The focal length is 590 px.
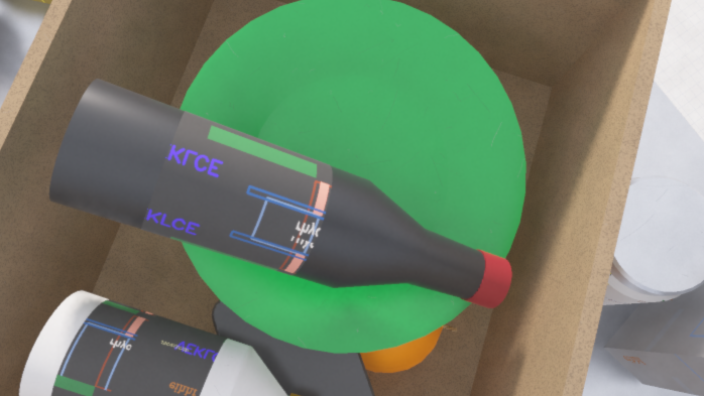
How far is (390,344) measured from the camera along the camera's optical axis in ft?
1.14

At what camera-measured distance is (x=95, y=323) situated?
0.29 metres

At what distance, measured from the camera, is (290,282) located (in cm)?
34.7

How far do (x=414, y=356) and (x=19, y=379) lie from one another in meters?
0.24

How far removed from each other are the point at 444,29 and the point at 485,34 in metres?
0.09

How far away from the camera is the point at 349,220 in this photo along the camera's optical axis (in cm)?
28.1

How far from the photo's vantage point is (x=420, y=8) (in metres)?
0.43

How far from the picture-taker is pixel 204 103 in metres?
0.34

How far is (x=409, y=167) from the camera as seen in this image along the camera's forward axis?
35.9 centimetres

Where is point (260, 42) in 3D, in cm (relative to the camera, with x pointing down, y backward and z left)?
(-9.0, -34.2, 5.2)

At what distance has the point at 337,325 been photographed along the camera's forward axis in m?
0.34

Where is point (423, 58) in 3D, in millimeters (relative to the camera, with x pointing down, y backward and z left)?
(-83, -353, -43)

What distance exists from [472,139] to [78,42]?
22.7 centimetres

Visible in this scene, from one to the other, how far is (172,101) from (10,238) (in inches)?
7.23

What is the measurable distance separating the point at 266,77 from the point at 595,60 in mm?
210

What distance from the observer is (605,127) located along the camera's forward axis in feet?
1.05

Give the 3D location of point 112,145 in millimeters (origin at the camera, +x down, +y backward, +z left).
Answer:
(-22, -251, 100)
